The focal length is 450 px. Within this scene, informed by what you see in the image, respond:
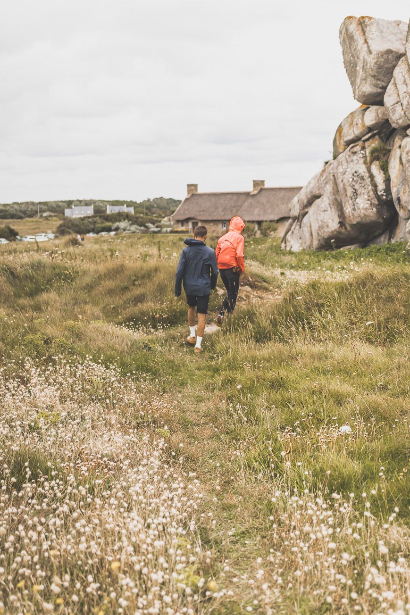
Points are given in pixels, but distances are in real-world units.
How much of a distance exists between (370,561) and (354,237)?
16448mm

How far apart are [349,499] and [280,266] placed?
13327 mm

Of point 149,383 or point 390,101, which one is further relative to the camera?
point 390,101

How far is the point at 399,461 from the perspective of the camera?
165 inches

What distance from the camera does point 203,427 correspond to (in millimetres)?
5512

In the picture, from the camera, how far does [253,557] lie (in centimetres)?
328

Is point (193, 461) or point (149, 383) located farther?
point (149, 383)

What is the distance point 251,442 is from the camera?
16.0ft

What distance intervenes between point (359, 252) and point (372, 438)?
13023 millimetres

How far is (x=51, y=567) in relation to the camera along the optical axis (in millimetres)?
2874

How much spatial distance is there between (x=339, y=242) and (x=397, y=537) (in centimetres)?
1672

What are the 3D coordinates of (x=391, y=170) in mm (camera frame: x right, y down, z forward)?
(6545, -4796, 15868)

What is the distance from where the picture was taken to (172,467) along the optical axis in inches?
174

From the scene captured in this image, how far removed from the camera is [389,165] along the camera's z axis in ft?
52.8

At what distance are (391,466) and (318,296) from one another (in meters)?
5.47

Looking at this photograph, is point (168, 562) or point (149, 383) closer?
point (168, 562)

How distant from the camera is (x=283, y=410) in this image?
18.2ft

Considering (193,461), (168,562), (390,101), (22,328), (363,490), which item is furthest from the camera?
(390,101)

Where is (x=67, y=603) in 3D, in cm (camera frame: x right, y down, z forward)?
(-80, 174, 265)

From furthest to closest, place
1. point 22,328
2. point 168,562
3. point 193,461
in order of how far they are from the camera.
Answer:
point 22,328, point 193,461, point 168,562

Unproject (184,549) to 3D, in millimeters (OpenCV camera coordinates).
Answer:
(-142, 1653, 3089)

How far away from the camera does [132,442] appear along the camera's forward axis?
4.69 m

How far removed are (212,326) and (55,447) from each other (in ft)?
20.0
